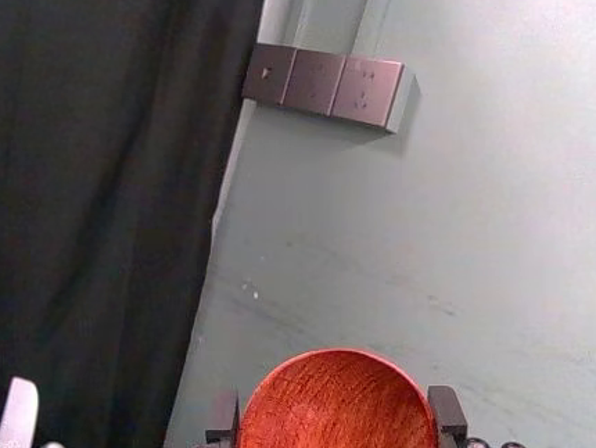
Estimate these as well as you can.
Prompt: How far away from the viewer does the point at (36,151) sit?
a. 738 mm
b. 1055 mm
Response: a. 738 mm

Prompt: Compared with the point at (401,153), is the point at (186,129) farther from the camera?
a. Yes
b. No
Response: a. Yes

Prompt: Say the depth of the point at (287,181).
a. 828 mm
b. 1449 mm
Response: a. 828 mm

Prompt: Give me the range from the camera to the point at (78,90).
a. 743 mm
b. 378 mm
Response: a. 743 mm

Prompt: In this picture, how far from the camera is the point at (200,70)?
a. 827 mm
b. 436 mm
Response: a. 827 mm

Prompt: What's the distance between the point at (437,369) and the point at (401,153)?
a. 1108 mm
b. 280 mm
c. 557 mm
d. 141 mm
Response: b. 280 mm

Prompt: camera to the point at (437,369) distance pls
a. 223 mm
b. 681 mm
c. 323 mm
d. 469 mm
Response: b. 681 mm

